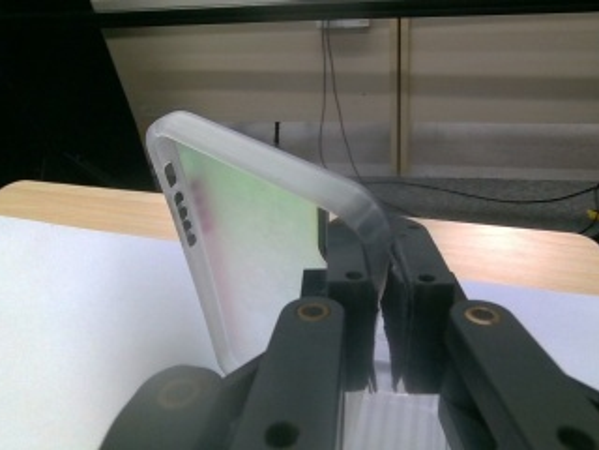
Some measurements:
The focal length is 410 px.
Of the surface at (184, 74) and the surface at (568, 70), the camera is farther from the surface at (184, 74).
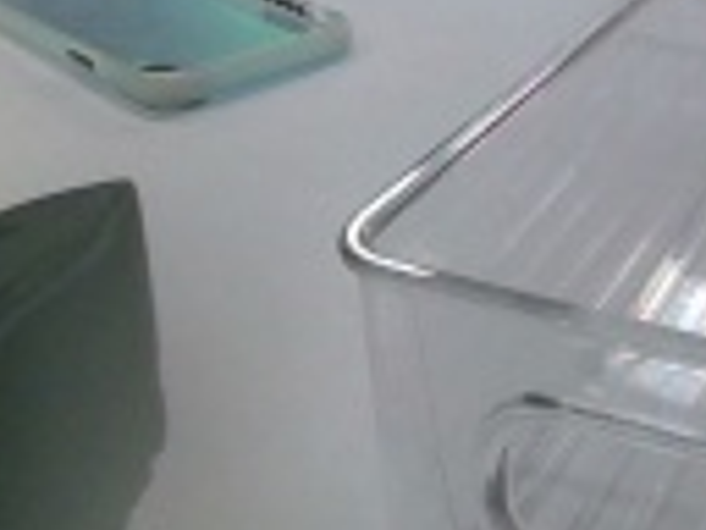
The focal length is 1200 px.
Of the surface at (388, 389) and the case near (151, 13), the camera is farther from the case near (151, 13).
